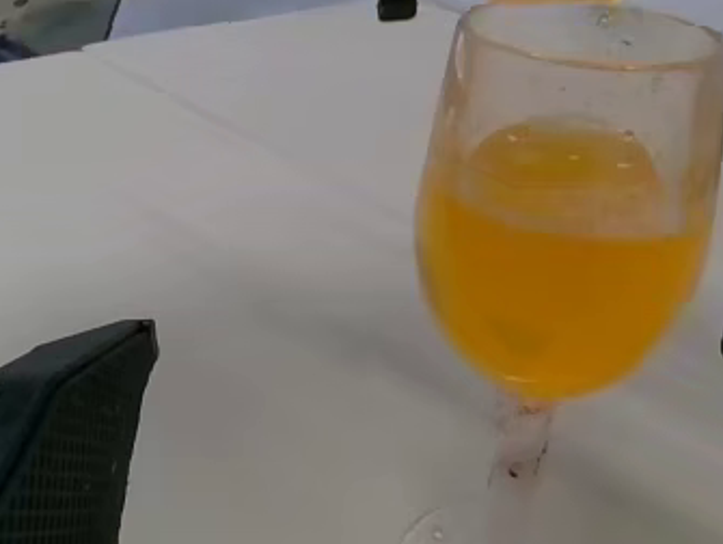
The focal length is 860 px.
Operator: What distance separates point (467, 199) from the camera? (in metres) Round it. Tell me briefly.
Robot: The distance from the camera to point (467, 199) is 0.18 metres.
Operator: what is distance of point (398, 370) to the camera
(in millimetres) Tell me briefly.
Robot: The distance between the lens and point (398, 370) is 360 millimetres.
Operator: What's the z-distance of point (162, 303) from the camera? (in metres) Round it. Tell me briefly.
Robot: Seen from the camera, point (162, 303) lies at a depth of 0.40 metres.
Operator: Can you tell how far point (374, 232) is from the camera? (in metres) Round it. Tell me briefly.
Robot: From where the picture was taken, point (374, 232) is about 0.46 metres away.
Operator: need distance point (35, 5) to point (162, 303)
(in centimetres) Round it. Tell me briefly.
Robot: The distance of point (35, 5) from point (162, 303) is about 16 centimetres.
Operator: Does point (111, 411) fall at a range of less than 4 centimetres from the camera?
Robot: no
